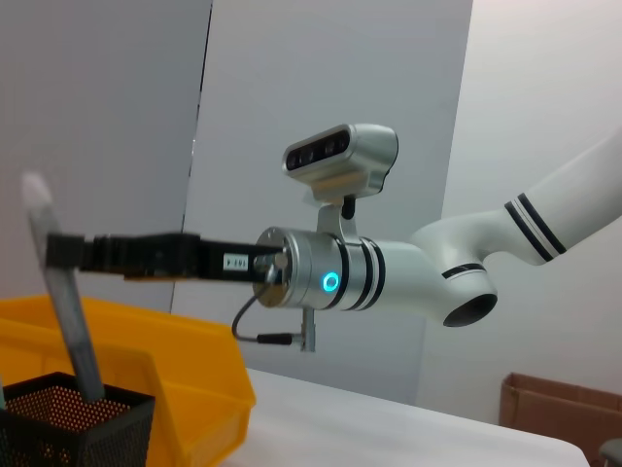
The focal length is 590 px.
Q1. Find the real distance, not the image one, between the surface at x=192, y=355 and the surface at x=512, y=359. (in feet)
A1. 8.4

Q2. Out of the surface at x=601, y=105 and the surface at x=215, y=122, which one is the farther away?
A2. surface at x=601, y=105

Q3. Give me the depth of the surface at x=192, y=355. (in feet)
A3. 1.8

